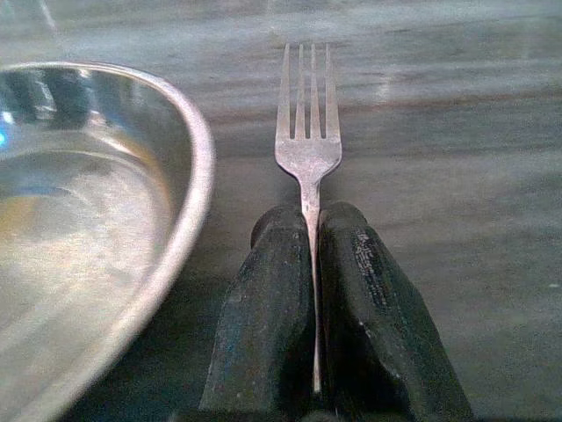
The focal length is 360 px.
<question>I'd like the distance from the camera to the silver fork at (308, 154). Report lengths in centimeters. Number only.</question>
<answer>12.8</answer>
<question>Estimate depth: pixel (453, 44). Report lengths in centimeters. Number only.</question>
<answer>20.4</answer>
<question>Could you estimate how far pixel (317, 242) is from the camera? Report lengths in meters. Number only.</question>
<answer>0.097</answer>
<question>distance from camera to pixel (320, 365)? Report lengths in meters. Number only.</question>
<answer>0.074</answer>
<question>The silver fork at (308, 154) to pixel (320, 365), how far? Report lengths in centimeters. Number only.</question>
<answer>7.5</answer>
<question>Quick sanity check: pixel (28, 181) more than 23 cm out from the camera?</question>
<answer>No.</answer>
